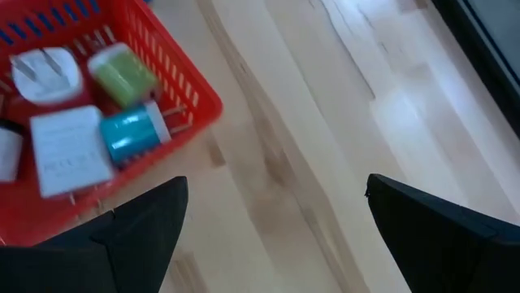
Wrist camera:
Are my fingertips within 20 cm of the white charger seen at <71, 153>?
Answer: Yes
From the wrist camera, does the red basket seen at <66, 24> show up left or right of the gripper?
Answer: Left
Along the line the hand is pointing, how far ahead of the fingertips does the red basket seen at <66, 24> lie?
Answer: 3.1 in
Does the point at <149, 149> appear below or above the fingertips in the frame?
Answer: Above
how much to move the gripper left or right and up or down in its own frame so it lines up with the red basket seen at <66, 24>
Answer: 5.0 in to the left and 2.7 in up
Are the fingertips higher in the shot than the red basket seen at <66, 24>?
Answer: No
